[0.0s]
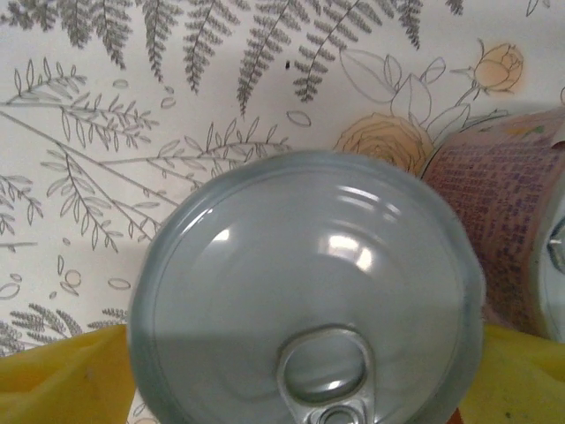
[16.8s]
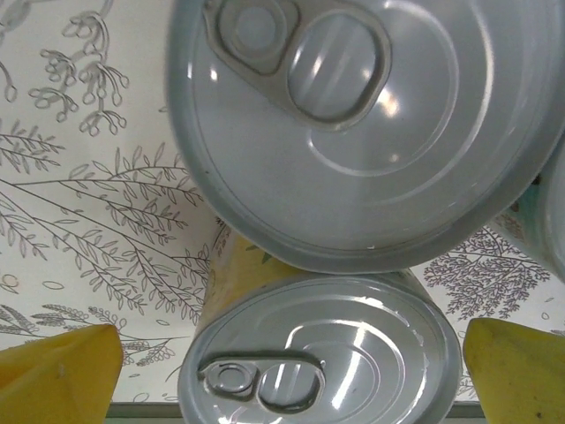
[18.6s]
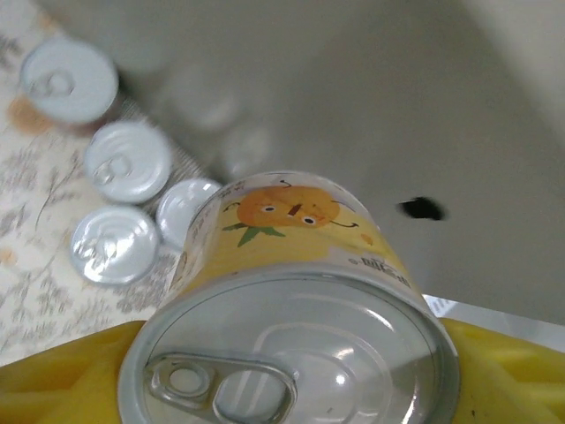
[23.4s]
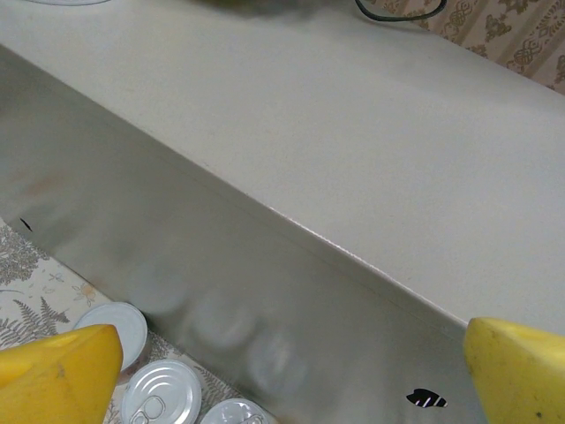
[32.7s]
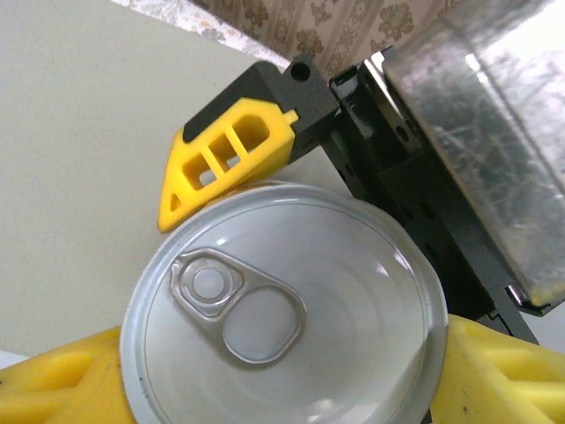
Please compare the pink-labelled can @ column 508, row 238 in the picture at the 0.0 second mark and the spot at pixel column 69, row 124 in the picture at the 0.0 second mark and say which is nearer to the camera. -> pink-labelled can @ column 508, row 238 in the picture at the 0.0 second mark
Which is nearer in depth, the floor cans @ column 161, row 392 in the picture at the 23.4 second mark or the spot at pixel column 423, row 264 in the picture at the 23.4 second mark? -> spot at pixel column 423, row 264 in the picture at the 23.4 second mark
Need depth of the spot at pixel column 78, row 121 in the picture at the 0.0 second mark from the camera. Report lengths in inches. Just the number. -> 4.6
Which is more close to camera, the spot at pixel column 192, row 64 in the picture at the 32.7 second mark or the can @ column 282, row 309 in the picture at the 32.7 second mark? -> can @ column 282, row 309 in the picture at the 32.7 second mark
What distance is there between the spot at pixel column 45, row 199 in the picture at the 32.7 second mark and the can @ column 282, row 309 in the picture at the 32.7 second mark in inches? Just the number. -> 5.8
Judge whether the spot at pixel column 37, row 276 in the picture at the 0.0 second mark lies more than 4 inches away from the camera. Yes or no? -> yes
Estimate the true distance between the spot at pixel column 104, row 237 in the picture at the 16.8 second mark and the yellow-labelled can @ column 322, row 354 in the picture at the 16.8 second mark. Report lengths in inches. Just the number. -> 3.9
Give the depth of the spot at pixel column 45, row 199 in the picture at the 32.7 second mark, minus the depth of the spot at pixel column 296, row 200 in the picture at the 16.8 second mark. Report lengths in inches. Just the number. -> 3.8
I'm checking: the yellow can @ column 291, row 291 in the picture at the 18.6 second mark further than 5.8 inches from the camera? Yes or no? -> no
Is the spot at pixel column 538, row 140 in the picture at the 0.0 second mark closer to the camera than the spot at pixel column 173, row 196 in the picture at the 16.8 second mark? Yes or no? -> yes
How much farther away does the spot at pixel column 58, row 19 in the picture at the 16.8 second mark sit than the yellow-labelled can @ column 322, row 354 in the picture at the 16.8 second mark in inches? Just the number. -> 0.9
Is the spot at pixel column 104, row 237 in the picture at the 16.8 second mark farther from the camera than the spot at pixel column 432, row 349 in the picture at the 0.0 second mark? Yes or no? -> yes
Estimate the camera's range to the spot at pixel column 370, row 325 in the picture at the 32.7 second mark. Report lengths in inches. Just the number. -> 3.1
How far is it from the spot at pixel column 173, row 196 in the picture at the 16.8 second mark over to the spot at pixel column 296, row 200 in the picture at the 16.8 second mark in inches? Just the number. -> 3.0
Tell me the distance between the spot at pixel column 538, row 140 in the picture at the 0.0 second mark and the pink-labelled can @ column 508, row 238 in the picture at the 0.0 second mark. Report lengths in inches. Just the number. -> 1.1
